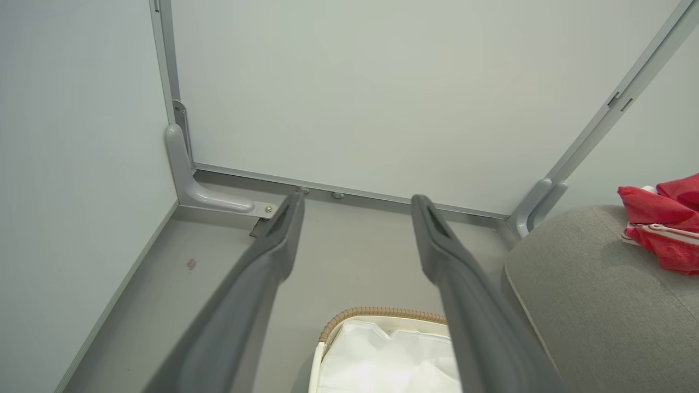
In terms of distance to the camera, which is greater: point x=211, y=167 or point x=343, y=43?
Point x=211, y=167
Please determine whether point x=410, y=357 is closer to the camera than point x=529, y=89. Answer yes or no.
Yes
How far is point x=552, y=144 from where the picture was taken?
Around 704 millimeters
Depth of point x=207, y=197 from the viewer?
Around 614 millimeters
